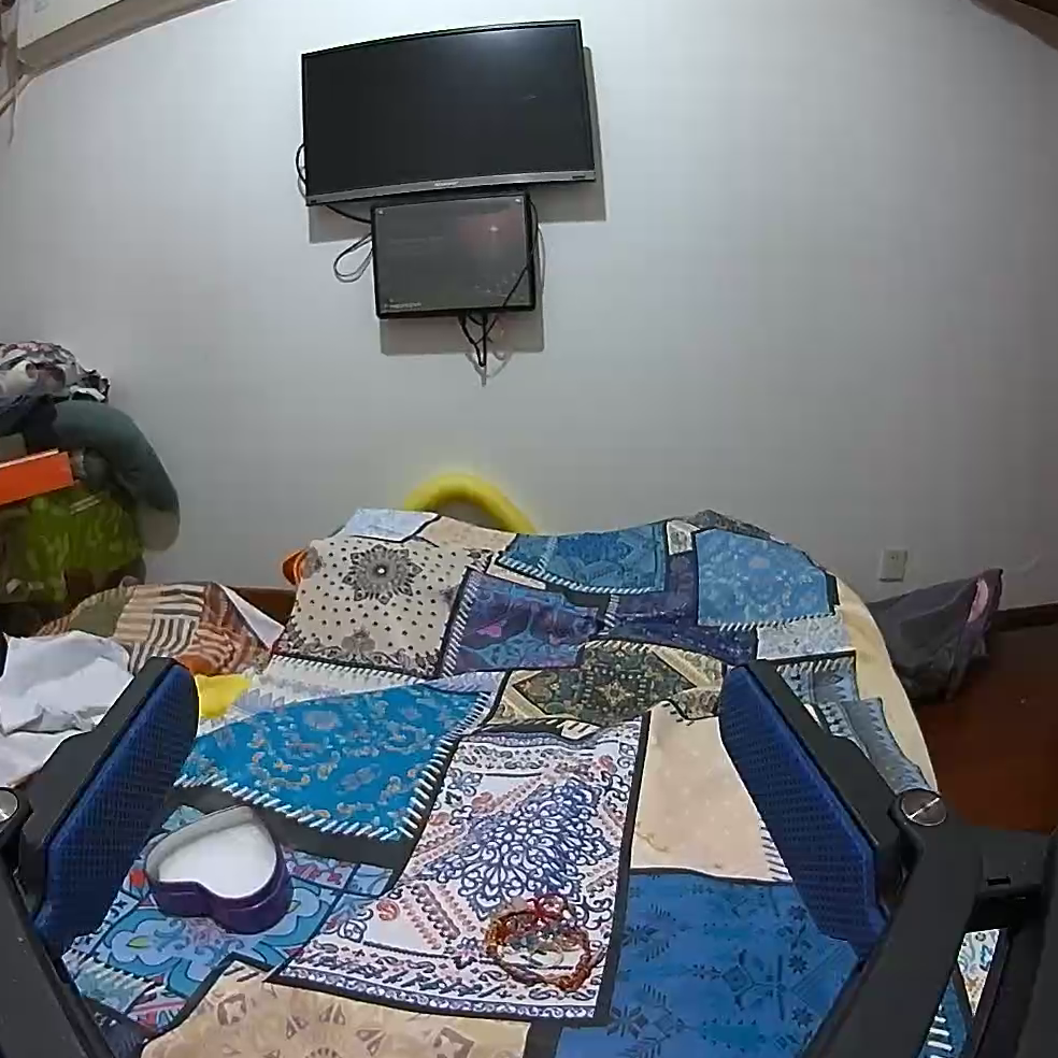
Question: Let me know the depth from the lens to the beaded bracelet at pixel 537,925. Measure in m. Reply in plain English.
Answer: The beaded bracelet at pixel 537,925 has a depth from the camera of 0.309 metres.

